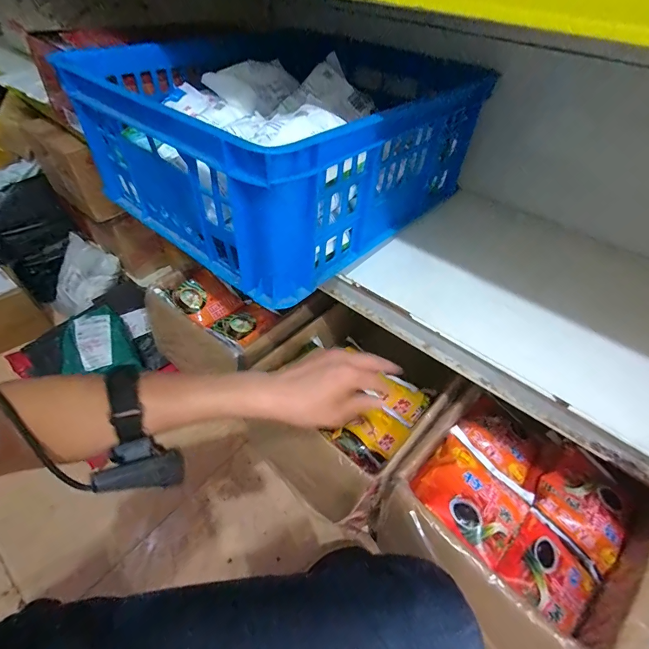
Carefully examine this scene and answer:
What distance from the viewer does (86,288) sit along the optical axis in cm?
103.4

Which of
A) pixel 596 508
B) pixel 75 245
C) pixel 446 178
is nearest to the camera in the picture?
pixel 596 508

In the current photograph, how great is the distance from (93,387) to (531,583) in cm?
51.8

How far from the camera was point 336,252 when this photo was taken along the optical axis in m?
0.480

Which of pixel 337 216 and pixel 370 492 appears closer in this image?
pixel 337 216

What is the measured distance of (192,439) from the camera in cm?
88.3

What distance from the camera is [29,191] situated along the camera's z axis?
39.40 inches

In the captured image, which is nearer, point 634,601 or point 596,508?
point 634,601

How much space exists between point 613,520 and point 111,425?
0.600m

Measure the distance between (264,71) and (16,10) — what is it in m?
1.104

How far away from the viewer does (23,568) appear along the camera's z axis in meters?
0.701

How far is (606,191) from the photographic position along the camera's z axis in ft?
1.957

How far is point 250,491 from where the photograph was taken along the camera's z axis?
2.676 ft

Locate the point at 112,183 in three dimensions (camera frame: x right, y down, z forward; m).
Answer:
(-0.316, -0.209, 0.551)

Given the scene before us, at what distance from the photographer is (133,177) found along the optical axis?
517mm

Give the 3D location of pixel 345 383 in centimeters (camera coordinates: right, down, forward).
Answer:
(2.2, 6.2, 38.9)

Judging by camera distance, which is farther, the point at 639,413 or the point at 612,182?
the point at 612,182

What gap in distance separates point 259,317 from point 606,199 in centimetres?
61.7

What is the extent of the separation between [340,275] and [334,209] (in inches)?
3.59

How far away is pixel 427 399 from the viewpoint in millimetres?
624

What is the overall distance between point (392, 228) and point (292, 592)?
0.460 meters

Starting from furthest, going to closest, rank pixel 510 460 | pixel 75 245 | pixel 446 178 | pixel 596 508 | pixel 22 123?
pixel 75 245, pixel 22 123, pixel 446 178, pixel 510 460, pixel 596 508

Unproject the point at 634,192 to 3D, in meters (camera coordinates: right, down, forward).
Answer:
(0.482, -0.206, 0.577)
